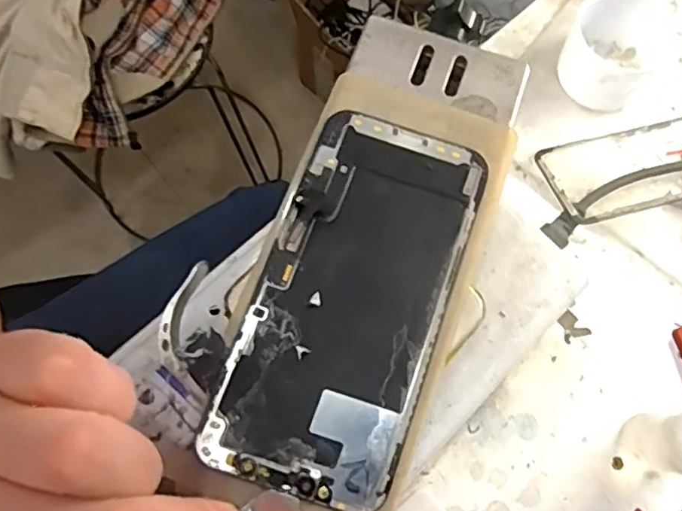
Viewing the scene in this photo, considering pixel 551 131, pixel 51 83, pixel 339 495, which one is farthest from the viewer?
pixel 51 83

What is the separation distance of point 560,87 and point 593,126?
0.037m

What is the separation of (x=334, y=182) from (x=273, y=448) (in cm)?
10.2

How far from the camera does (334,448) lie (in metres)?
0.204

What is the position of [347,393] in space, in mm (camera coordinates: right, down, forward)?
(3, 50, 209)

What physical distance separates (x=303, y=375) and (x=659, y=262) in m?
0.283

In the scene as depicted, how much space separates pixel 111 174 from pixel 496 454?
1086mm

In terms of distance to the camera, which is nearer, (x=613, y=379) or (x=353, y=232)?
(x=353, y=232)

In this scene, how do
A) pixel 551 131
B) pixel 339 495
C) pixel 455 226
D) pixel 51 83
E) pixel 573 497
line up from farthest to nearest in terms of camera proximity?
pixel 51 83
pixel 551 131
pixel 573 497
pixel 455 226
pixel 339 495

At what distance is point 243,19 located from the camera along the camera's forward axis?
4.605 feet

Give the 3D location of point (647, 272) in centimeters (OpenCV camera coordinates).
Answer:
(20.8, 1.2, 37.3)

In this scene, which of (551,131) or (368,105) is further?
(551,131)

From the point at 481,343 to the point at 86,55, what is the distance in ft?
1.961

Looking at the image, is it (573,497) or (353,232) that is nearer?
(353,232)

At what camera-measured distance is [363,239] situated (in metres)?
0.227

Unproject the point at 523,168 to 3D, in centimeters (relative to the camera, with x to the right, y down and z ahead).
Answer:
(12.6, -6.0, 39.1)

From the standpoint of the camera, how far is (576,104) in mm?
402

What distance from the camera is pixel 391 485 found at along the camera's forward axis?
7.86 inches

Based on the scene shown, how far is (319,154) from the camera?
0.774 ft

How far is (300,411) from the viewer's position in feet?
0.684

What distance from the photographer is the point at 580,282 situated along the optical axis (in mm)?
295

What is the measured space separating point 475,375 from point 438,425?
3.0 cm

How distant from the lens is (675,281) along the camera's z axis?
36.9 cm
